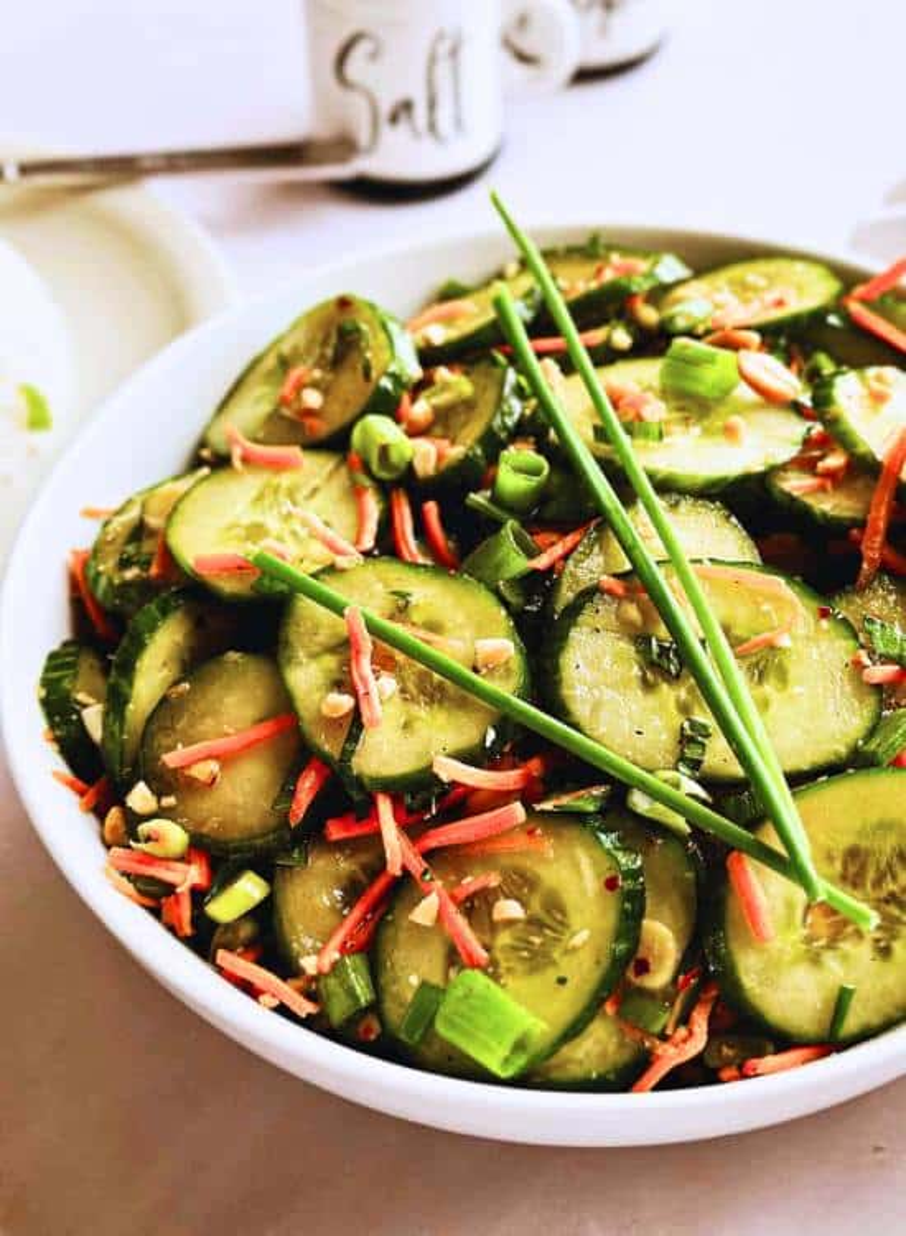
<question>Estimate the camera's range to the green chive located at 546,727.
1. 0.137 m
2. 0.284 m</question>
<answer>2. 0.284 m</answer>
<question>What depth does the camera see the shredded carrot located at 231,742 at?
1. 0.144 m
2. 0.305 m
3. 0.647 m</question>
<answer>2. 0.305 m</answer>
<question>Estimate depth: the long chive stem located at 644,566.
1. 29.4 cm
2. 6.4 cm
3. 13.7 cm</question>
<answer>1. 29.4 cm</answer>
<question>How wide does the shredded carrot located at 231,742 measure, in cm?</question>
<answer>0.3 cm</answer>
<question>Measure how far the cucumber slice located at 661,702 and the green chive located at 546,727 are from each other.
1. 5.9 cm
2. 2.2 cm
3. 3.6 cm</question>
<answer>2. 2.2 cm</answer>
